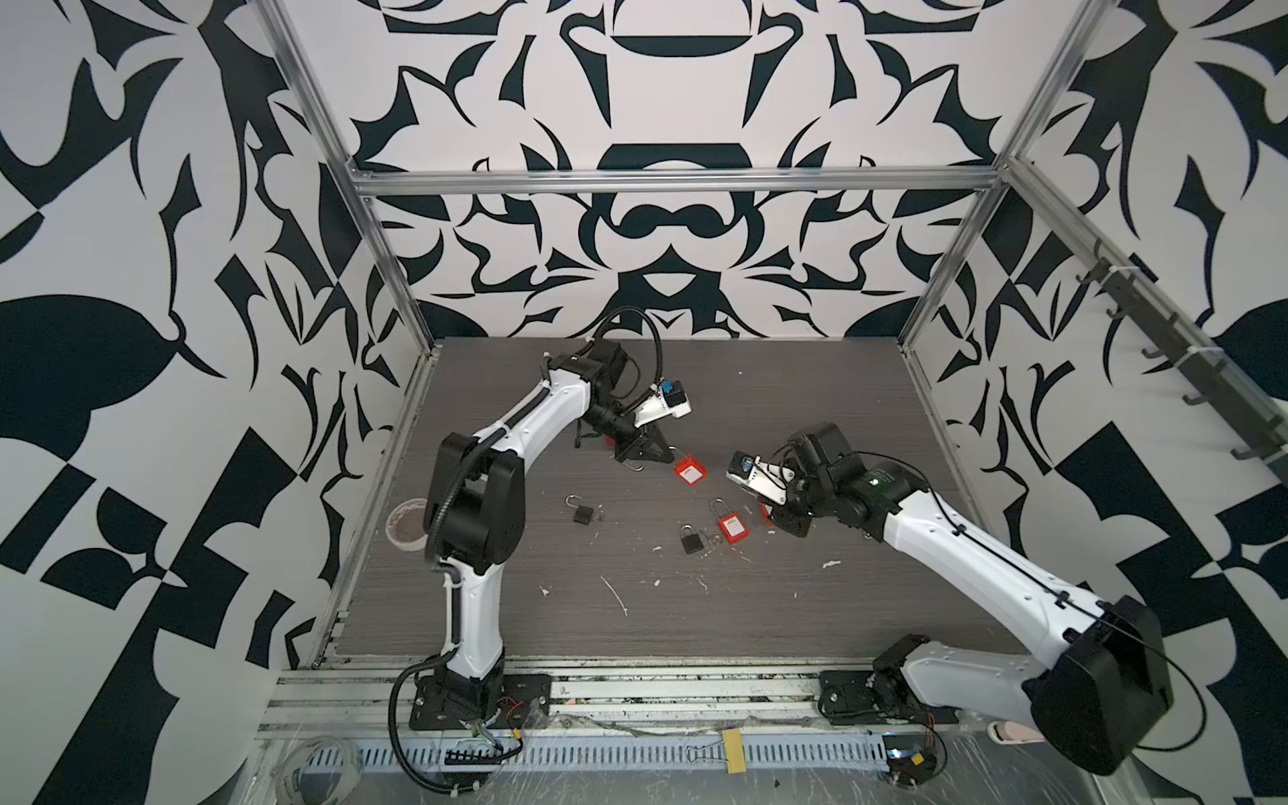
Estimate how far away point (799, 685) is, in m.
0.774
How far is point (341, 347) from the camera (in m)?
0.982
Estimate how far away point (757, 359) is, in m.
1.273
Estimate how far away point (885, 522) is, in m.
0.556
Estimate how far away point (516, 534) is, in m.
0.578
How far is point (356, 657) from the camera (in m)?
0.817
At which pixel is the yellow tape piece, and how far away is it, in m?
(736, 763), 0.696 m
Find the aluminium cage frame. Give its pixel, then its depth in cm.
(999, 175), 93.9 cm
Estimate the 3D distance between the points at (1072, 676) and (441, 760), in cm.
75.6
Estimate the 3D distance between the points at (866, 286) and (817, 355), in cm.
19.7
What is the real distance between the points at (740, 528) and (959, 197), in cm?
78.1
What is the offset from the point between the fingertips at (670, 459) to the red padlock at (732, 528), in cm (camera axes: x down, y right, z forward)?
13.2, 11.5, 5.4
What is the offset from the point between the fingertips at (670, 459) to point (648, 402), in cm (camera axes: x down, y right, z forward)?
-9.8, -3.8, -7.0
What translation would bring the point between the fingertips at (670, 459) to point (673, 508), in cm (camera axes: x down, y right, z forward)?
10.7, 1.1, 9.9
